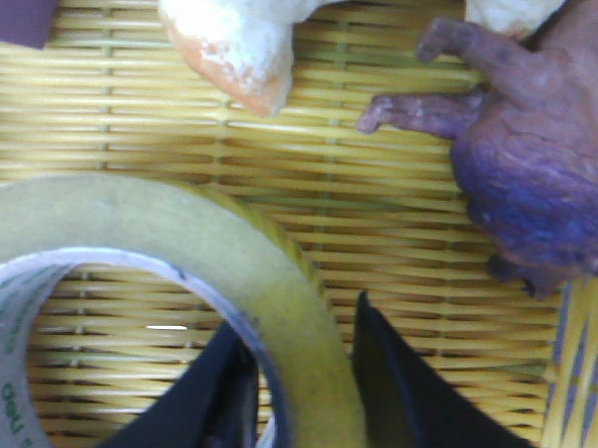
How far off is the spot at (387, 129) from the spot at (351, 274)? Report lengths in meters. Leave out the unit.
0.045
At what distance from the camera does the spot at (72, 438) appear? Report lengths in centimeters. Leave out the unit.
15.2
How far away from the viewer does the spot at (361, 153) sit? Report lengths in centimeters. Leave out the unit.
14.9
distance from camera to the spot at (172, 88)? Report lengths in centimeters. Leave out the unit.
14.4
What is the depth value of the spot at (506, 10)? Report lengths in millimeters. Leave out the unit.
113
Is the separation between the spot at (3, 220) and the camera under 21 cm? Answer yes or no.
yes
